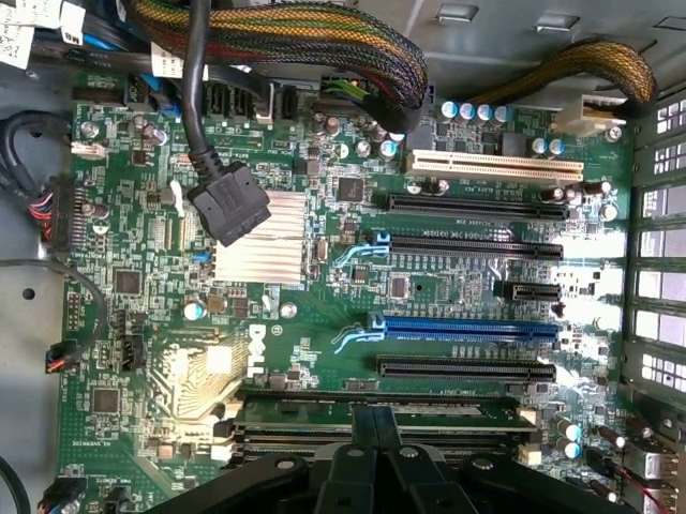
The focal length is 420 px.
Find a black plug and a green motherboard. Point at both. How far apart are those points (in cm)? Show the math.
Black plug: pixel (229, 202), depth ≈ 14.2 cm
Green motherboard: pixel (215, 327), depth ≈ 20.9 cm
Gap in the image plane ≈ 5.8 cm
Depth gap = 20.9 − 14.2 = 6.7 cm
Distance = √(gap in the image plane² + depth gap²) = √(5.8² + 6.7²) = 8.9 cm
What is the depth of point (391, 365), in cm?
20.5
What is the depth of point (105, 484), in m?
0.21
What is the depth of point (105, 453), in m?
0.20
